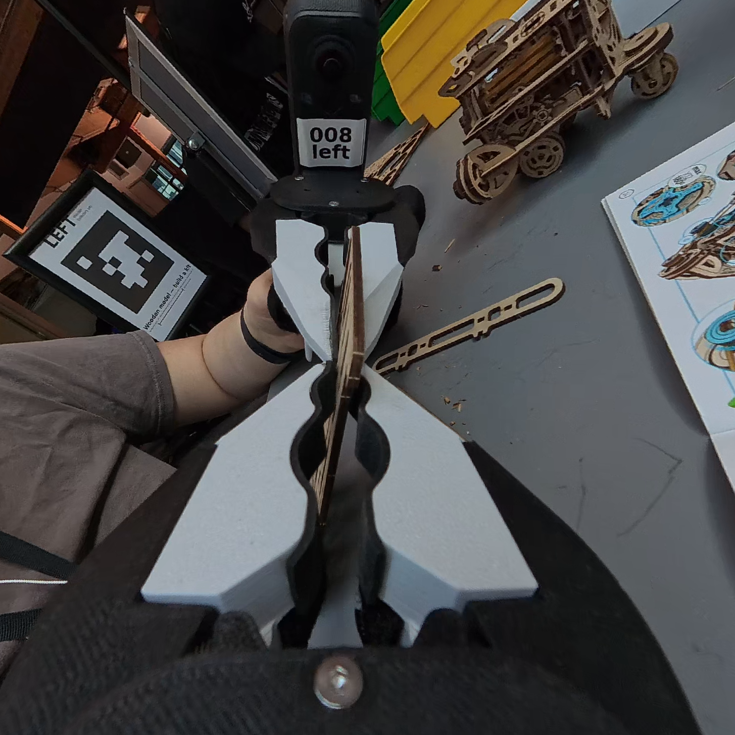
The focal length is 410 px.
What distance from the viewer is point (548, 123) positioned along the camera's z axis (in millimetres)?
256

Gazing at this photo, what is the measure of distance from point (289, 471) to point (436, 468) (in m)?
0.032

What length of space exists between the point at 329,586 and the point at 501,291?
0.190 metres

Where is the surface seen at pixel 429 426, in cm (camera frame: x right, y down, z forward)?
(1.5, 1.5, 10.1)

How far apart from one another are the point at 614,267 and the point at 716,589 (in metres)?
0.141

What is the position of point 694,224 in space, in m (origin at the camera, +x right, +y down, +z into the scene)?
(0.132, -0.056, 0.179)

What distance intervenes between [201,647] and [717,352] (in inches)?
6.45

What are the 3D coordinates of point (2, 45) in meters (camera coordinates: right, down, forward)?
(-3.605, -3.132, 4.085)

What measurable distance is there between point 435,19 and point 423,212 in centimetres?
23.3

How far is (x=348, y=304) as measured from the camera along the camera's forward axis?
0.134 metres

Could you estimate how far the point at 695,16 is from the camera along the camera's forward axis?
0.926 feet

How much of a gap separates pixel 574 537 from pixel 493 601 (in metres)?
0.021

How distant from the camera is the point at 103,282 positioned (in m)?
0.782

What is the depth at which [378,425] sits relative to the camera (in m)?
0.100

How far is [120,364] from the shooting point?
1.332 ft

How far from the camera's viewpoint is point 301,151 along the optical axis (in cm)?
25.3

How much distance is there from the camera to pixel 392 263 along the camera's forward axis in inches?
7.82

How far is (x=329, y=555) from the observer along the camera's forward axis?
0.210 meters
